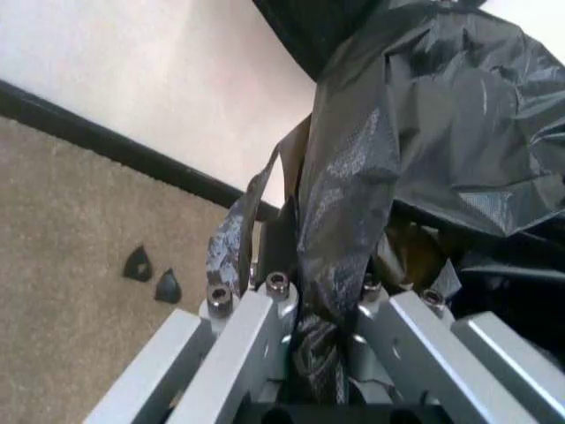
the spot at (6, 303) camera range - 35.0 centimetres
the spot at (130, 91) distance from lens - 41.1 centimetres
the spot at (130, 91) distance from the spot at (202, 71) - 11.0 centimetres
lens-to-spot at (71, 342) distance - 38.2 centimetres
est. distance the spot at (71, 342) to the spot at (192, 87) - 31.5 centimetres
depth of the spot at (239, 102) - 45.3 centimetres
the spot at (6, 303) / the spot at (239, 102) distance - 36.6 centimetres
